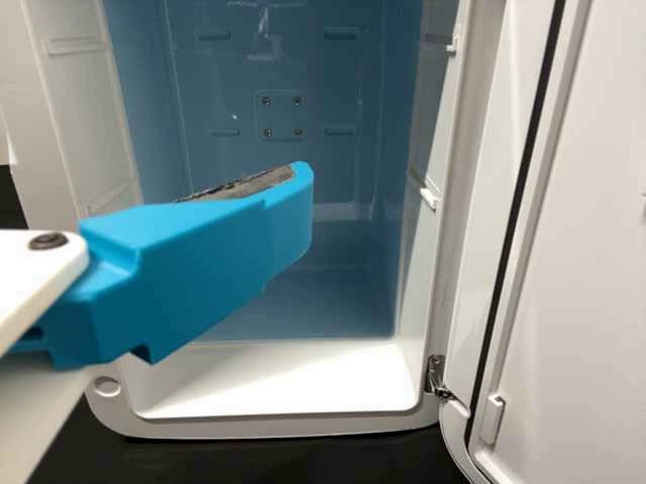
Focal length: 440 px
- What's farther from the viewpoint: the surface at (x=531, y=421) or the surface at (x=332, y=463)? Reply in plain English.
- Looks like the surface at (x=332, y=463).
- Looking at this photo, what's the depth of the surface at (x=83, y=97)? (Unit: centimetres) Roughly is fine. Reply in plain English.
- Its depth is about 27 cm.
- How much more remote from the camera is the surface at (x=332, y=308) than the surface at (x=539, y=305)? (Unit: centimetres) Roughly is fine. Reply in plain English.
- Roughly 20 cm.
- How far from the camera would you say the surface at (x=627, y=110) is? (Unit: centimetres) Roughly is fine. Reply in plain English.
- Roughly 17 cm from the viewpoint.
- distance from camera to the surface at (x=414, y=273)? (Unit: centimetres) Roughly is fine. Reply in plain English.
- Somewhere near 31 cm.
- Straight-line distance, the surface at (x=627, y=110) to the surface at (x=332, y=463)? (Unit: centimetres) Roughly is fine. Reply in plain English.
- roughly 28 cm
